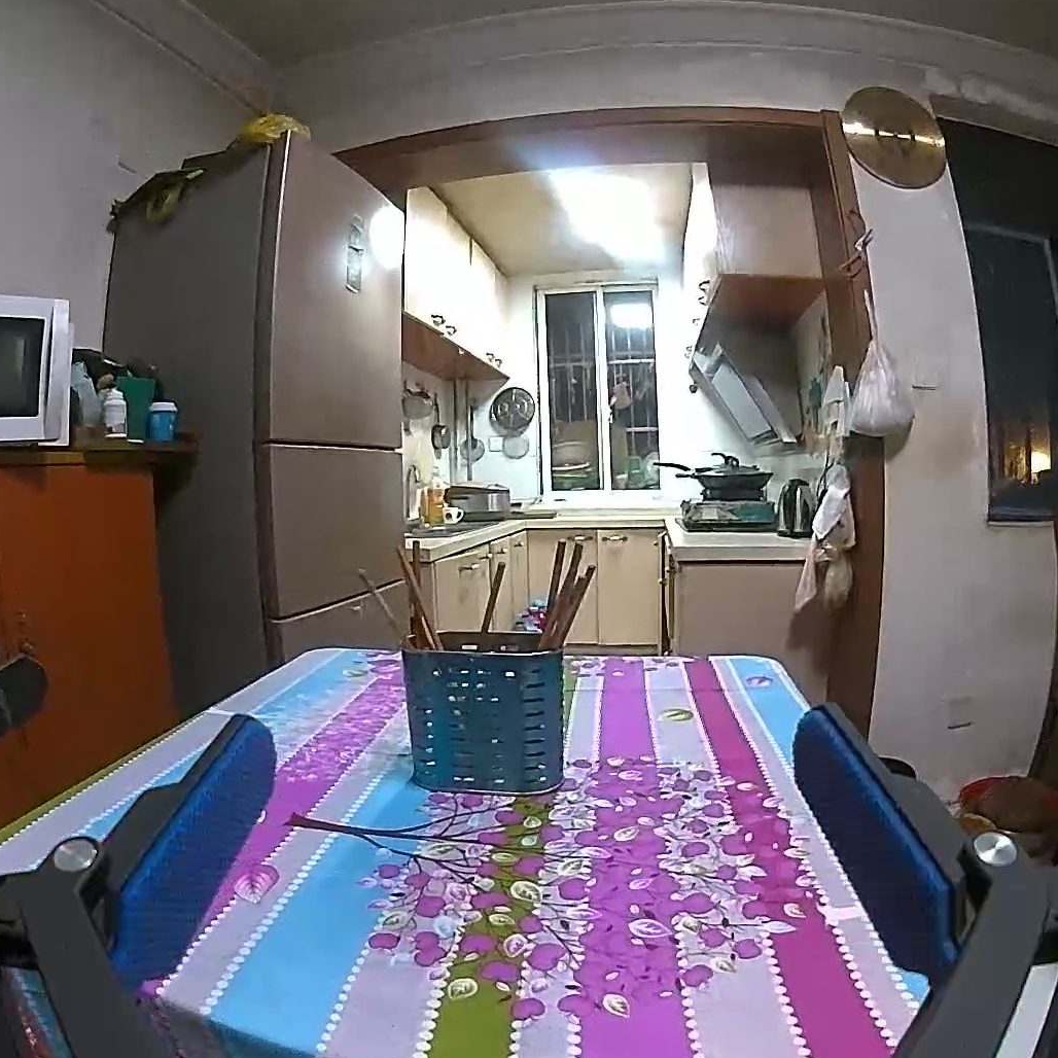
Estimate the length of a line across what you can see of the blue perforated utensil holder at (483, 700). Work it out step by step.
Real size ≈ 14.4 cm
Edge pixels: (408, 713), (562, 713)
Size in pixels = 562 - 408 = 154 px
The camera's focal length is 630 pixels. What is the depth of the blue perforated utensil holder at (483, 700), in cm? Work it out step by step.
Distance from the camera = focal length * real size / size in pixels = 630 * 14.4 / 154 = 58.9 cm
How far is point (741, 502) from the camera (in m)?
2.448
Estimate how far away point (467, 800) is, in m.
0.553
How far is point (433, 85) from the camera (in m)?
1.690
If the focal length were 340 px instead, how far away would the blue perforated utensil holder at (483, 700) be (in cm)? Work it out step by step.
Distance from the camera = focal length * real size / size in pixels = 340 * 14.4 / 154 = 31.8 cm
